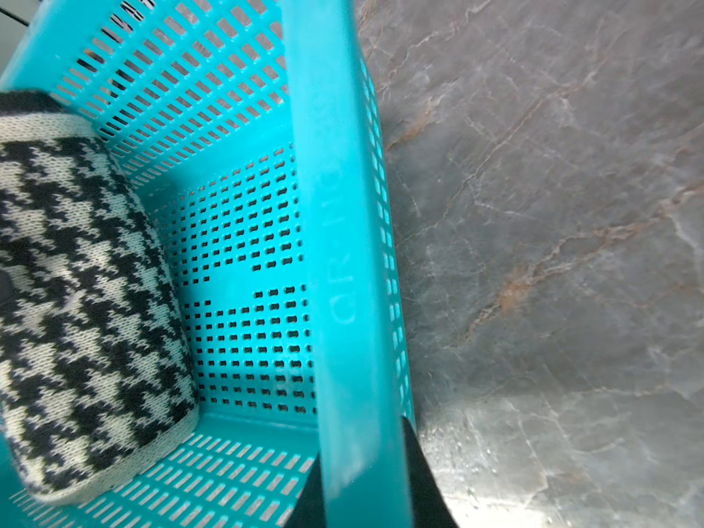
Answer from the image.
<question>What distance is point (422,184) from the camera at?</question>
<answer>16.3 cm from the camera.</answer>
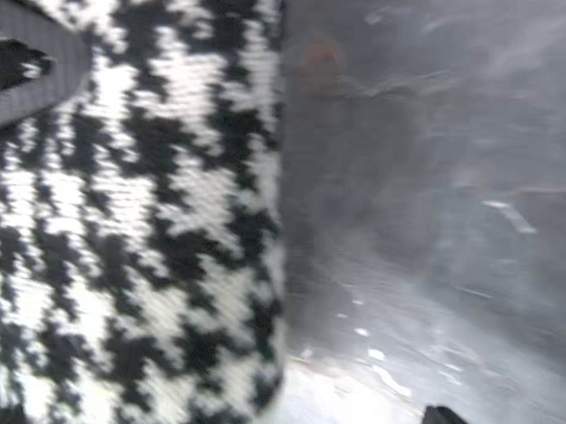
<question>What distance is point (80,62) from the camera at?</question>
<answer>10.1 cm from the camera.</answer>
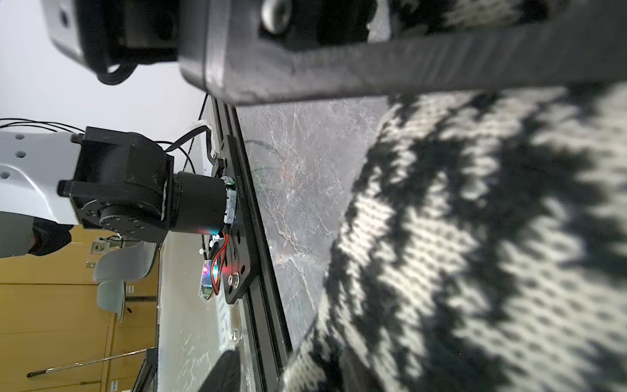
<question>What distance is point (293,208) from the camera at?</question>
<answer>22.6 cm from the camera.</answer>
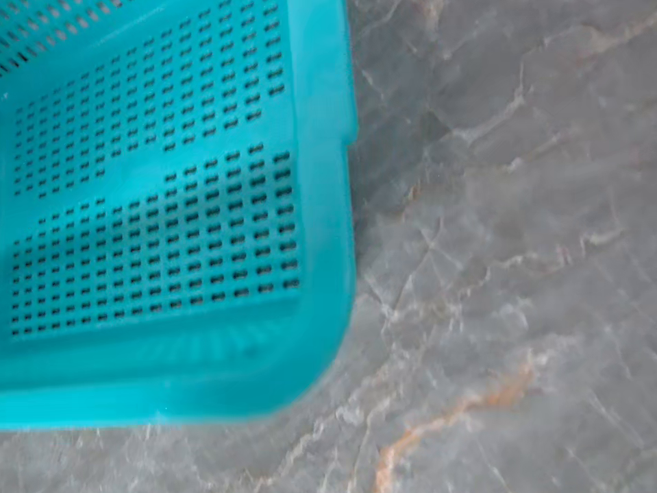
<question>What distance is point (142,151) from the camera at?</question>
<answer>28.8 cm from the camera.</answer>
